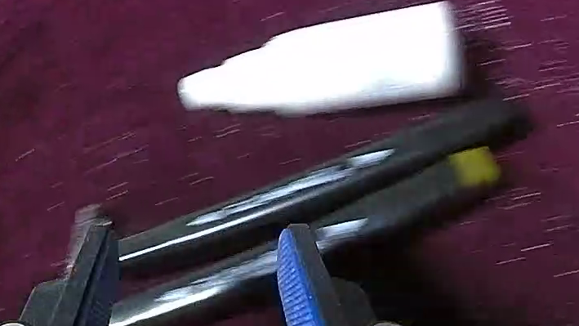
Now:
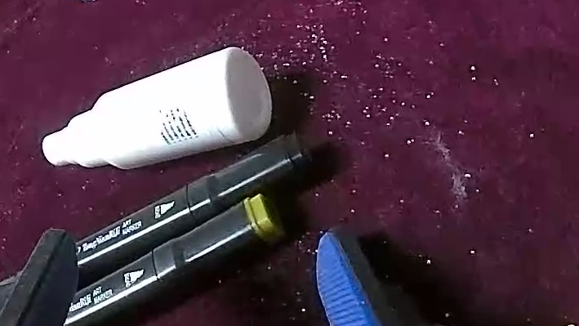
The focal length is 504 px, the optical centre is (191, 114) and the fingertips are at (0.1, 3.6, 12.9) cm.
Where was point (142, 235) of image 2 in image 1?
[351, 184]
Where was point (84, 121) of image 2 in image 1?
[245, 62]
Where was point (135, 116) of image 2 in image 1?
[321, 61]
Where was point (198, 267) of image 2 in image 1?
[419, 217]
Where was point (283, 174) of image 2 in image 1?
[494, 131]
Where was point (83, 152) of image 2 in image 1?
[243, 95]
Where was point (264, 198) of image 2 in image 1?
[481, 153]
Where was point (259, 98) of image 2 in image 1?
[465, 56]
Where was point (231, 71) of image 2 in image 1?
[452, 26]
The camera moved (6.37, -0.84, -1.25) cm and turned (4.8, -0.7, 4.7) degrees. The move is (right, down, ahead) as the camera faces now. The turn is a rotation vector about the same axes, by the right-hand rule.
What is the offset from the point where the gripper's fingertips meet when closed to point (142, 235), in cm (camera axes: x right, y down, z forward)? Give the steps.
Same point in image 1: (351, 184)
Lens distortion: small
Without the rotation = (351, 184) rotated by (-4.8, 0.7, -4.7) degrees = (367, 214)
Disparity in x = 367 - 142 = 225 px
Pixels from centre = 367 - 191 = 176 px
Depth = (focal length * move right - pixels from centre * move ahead) / disparity = (504 * 6.37 - 176 * (-1.25)) / 225 = (3210.48 - (-220)) / 225 = 3430.48 / 225 = 15.2 cm
Right of the camera = (x - centre x) * depth / focal length = (142 - 191) * 15.2 / 504 = -1.5 cm
Down from the camera = (y - centre y) * depth / focal length = (235 - 114) * 15.2 / 504 = 3.6 cm
Offset = (right, down, depth) - fingertips = (-1.5, 3.6, 15.2) - (0.1, 3.6, 12.9) = (-1.6, 0.0, 2.3) cm
Between the fingers? no
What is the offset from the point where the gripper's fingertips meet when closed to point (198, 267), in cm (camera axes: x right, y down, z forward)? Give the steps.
Same point in image 1: (419, 217)
Lens distortion: too large to triangulate
Estimated depth: about 13.4 cm
Right of the camera = (x - centre x) * depth / focal length = (198 - 191) * 13.4 / 504 = 0.2 cm
Down from the camera = (y - centre y) * depth / focal length = (267 - 114) * 13.4 / 504 = 4.1 cm
Offset = (right, down, depth) - fingertips = (0.2, 4.1, 13.4) - (0.1, 3.6, 12.9) = (0.1, 0.5, 0.5) cm
Between the fingers? yes
